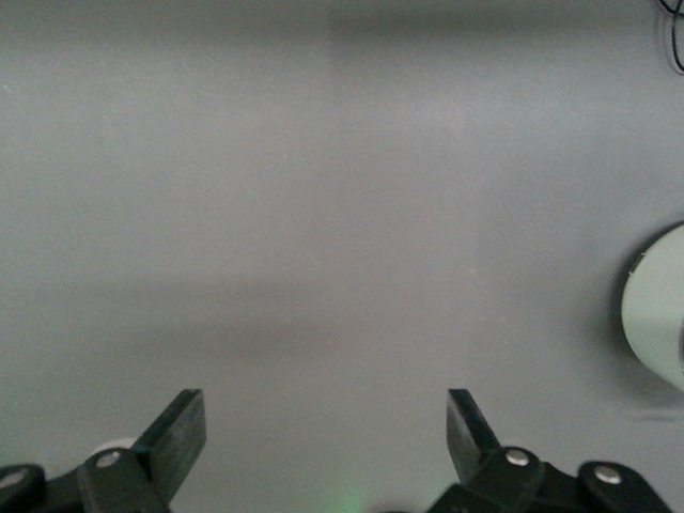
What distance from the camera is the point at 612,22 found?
0.51m

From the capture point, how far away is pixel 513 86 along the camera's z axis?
534mm

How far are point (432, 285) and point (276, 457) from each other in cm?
38.3

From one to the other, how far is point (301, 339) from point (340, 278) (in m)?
0.11

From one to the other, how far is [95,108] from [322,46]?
1.064 ft

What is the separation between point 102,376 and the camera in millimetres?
660

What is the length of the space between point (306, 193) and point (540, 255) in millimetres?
341

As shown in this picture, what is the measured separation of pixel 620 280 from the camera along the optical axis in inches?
22.97

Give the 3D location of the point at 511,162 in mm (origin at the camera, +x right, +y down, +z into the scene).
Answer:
(225, -128, 556)

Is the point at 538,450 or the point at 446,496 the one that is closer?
the point at 446,496

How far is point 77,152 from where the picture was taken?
22.89 inches

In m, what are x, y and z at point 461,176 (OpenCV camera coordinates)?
(0.158, -0.111, 0.563)

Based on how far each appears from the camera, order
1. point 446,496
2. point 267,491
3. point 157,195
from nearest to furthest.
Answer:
1. point 446,496
2. point 157,195
3. point 267,491

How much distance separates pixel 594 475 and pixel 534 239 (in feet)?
1.74

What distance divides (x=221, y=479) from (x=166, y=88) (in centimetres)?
62.0

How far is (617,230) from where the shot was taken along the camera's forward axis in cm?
56.8

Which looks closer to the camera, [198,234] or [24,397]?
[198,234]

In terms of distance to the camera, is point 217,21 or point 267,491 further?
point 267,491

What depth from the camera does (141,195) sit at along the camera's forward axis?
0.59 m

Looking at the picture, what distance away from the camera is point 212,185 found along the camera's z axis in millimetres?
583

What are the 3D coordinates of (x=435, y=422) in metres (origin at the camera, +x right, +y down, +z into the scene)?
(0.142, 0.259, 0.648)

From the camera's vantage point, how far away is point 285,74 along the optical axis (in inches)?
21.46

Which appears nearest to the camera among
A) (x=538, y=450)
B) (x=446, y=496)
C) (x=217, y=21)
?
(x=446, y=496)
